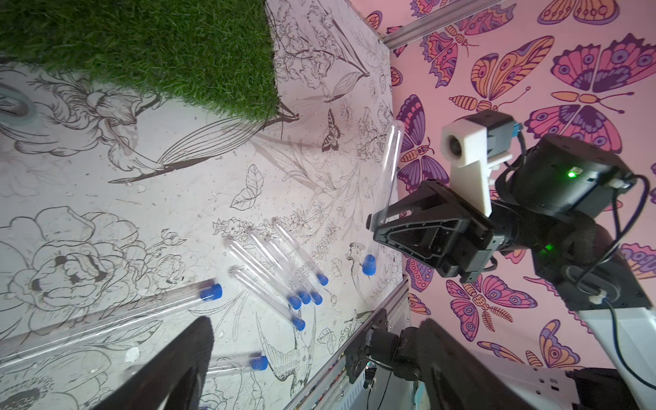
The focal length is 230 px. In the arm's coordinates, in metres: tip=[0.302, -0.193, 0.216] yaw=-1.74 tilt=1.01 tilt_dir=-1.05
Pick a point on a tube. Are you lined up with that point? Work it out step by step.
Tube: pixel (242, 276)
Going straight down, the gripper lands at: (154, 270)
Offset right in the image ≈ 0.097 m
Offset up in the image ≈ -0.021 m
Image right, in the arm's axes = (cos(yaw), sin(yaw)) = (cos(-1.74), sin(-1.74)) = (-0.168, -0.986)
Image up, in the arm's axes = (-sin(yaw), cos(yaw)) = (0.986, -0.168)
Move = offset right · image right + offset up · image up = 0.097 · (-0.168, -0.986) + (-0.021) · (0.986, -0.168) = (-0.037, -0.092) m
Target = tip + move = (0.302, -0.193) + (-0.037, -0.092) = (0.265, -0.285) m
Length of the move = √((-0.037)² + (-0.092)²) = 0.099 m
Lined up (within 0.02 m)? 0.099 ≥ 0.02, so no
